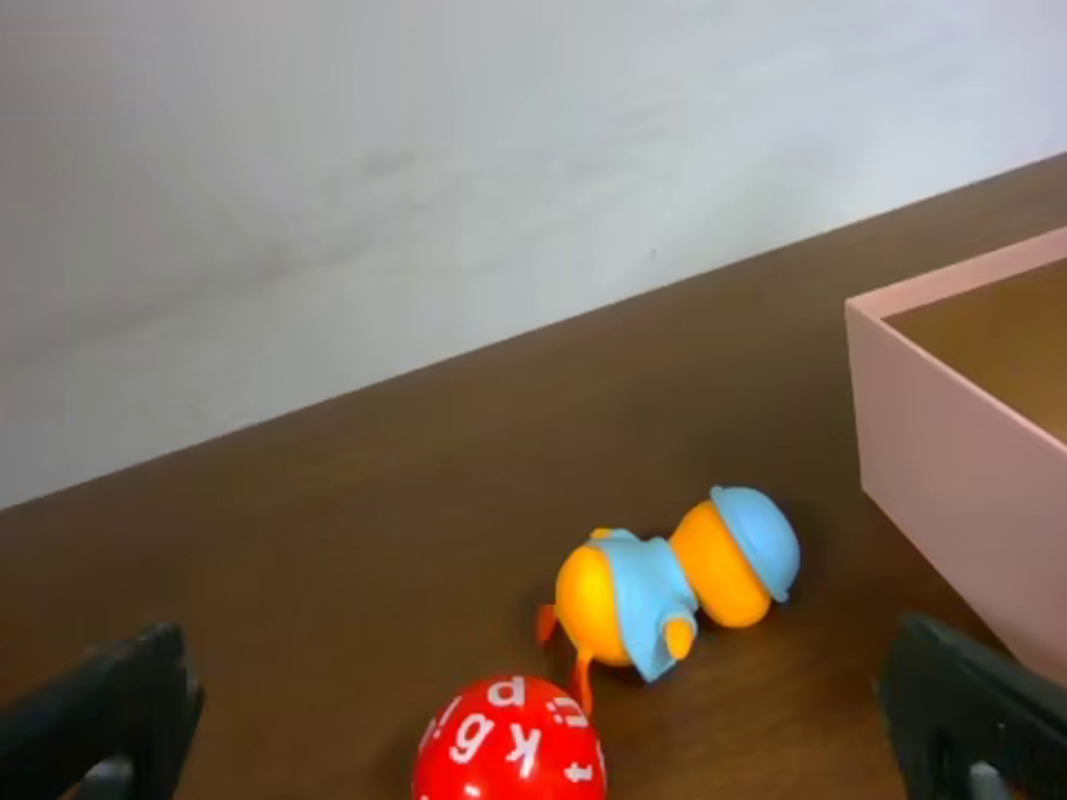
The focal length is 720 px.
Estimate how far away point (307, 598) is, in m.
0.40
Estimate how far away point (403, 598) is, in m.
0.38
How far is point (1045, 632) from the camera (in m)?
0.22
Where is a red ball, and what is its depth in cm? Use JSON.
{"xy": [510, 747], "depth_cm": 21.2}
